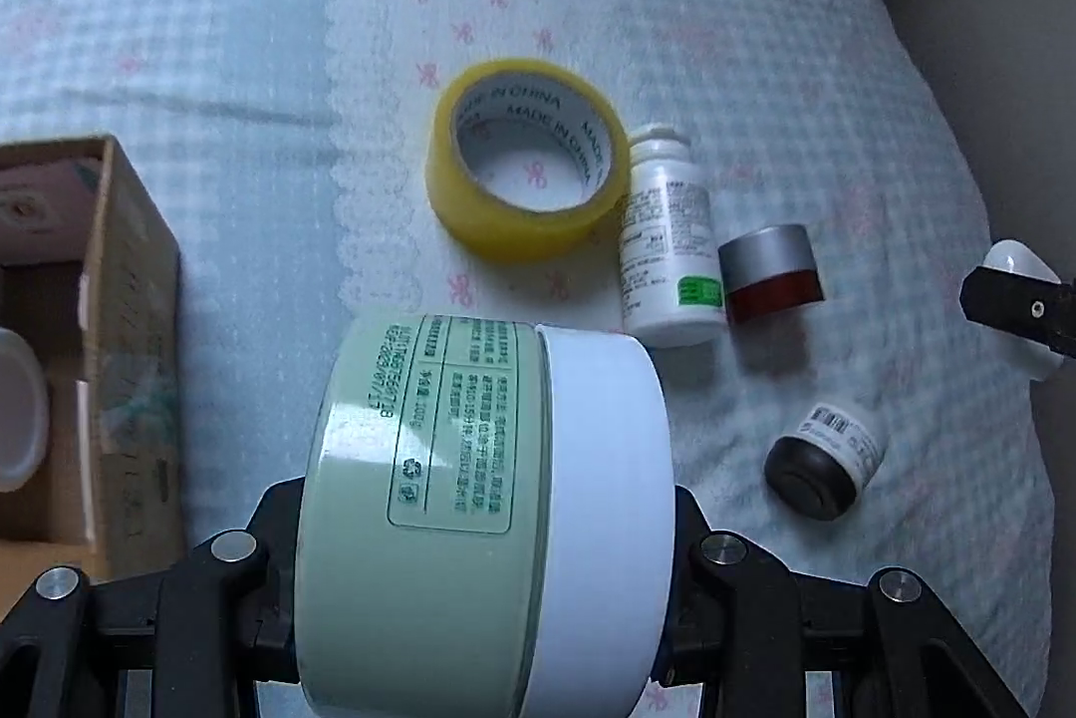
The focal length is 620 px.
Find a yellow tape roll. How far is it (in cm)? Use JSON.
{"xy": [527, 164], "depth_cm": 31.0}
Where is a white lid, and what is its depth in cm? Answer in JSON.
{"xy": [610, 488], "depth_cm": 6.9}
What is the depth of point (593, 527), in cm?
6.6
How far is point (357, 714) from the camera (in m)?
0.068
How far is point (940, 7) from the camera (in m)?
0.513
